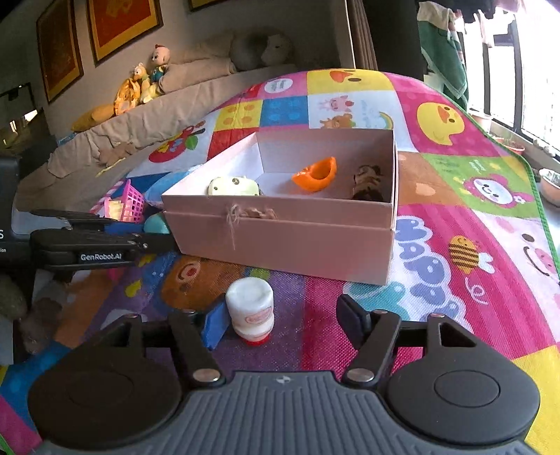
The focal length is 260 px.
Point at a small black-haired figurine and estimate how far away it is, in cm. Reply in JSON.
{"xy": [368, 176], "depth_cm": 28.1}
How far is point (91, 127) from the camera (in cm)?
137.7
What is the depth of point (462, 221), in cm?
23.1
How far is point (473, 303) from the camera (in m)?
0.149
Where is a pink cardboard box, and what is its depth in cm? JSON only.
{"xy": [325, 234], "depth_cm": 17.2}
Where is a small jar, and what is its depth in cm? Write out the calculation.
Pixel: (249, 297)
Endpoints: (229, 311), (273, 310)
Size in the image = √((273 - 229)² + (311 - 310)²) = 44 px
Physical size ≈ 2.3 cm
Depth = focal length · physical size / size in the image = 260 · 2.3 / 44 = 13.6 cm
